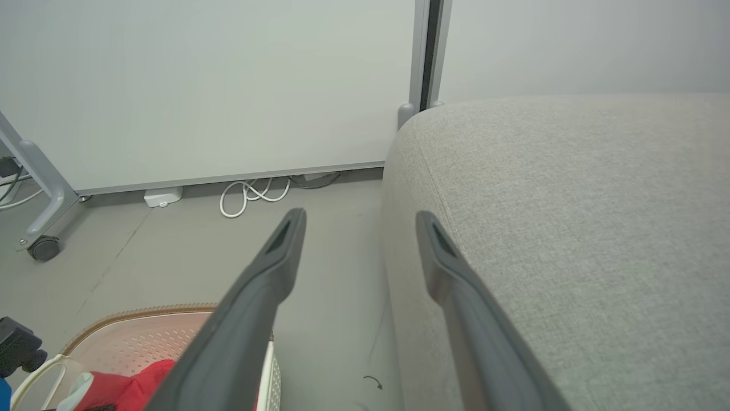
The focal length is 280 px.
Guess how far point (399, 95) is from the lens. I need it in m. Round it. Approximately 0.67 metres.
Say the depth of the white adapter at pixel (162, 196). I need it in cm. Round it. About 80 centimetres from the camera.
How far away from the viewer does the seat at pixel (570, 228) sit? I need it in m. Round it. I'd say 0.20 metres.
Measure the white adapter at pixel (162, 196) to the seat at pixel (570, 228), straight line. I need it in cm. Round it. Around 95 centimetres.
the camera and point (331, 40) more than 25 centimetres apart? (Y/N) Y.
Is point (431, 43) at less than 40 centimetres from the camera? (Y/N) N.
